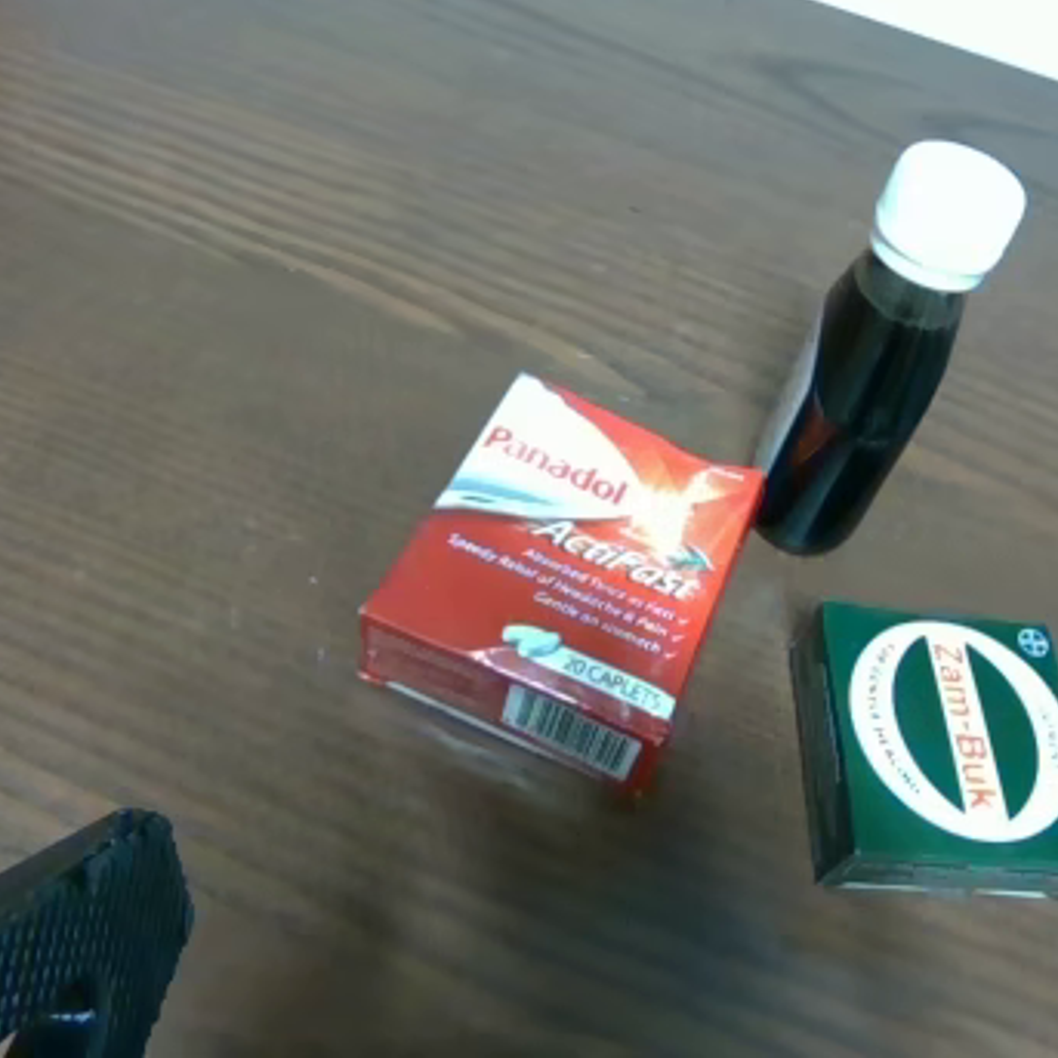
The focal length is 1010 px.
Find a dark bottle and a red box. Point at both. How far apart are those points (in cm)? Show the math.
Dark bottle: at (868, 368), depth ≈ 24.1 cm
Red box: at (541, 609), depth ≈ 22.3 cm
Gap in the image plane ≈ 9.5 cm
Depth gap = 24.1 − 22.3 = 1.8 cm
Distance = √(gap in the image plane² + depth gap²) = √(9.5² + 1.8²) = 9.7 cm
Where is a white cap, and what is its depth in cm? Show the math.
Pixel: (951, 198)
Opposite edges: (913, 281), (978, 152)
Size in pixels = √((978 − 913)² + (281 − 152)²) = 144 px
True size ≈ 3.4 cm
Depth = focal length × true size ÷ size in pixels = 1010 × 3.4 ÷ 144 = 23.8 cm
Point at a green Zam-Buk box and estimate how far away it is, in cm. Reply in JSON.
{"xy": [951, 794], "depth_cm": 22.1}
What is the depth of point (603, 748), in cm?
22.1
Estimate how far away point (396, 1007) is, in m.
0.194
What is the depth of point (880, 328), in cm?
23.5
